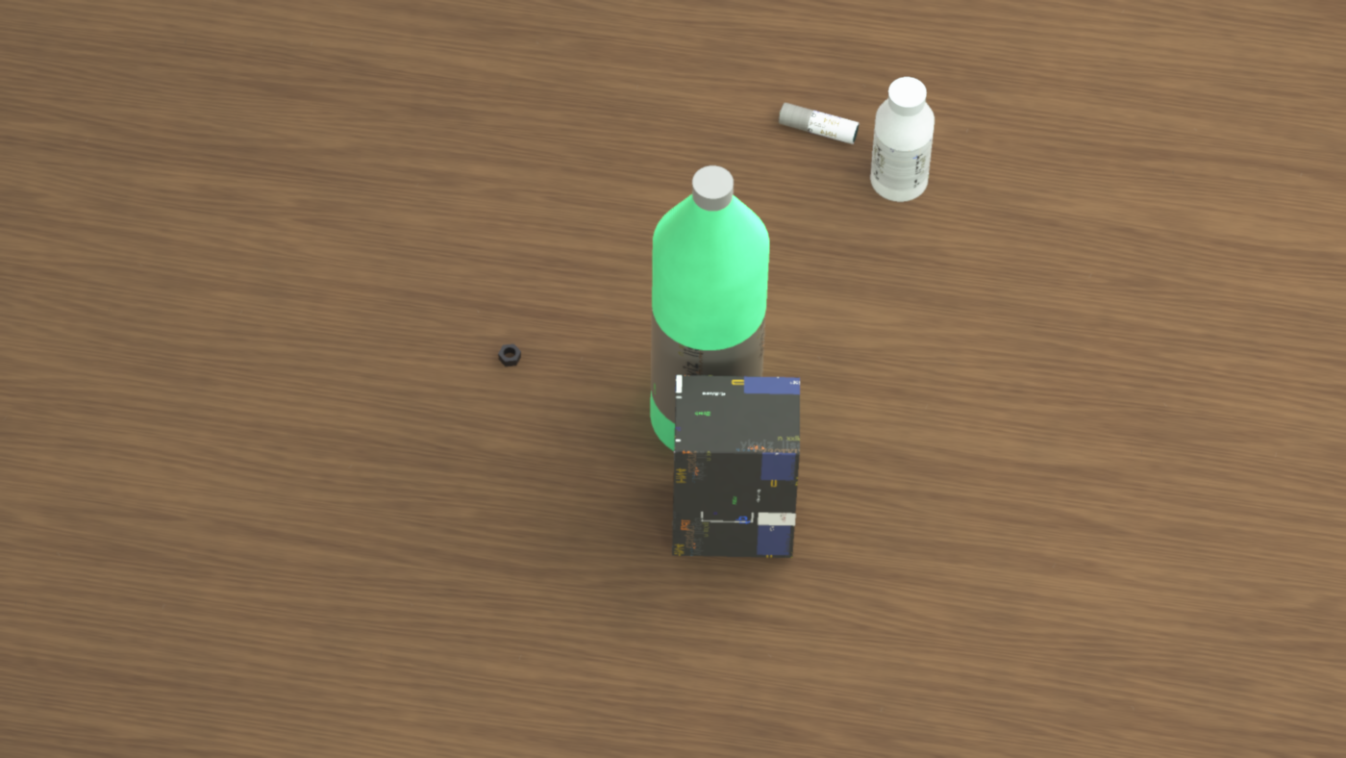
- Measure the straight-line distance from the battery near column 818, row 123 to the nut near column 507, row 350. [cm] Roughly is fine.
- 34 cm
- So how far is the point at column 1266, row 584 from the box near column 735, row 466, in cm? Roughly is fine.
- 44 cm
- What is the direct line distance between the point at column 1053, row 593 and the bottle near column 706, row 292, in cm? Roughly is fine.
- 38 cm
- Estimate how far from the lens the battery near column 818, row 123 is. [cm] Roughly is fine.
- 343 cm
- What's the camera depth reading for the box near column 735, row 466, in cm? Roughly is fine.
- 311 cm
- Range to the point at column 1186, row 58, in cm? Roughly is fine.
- 350 cm
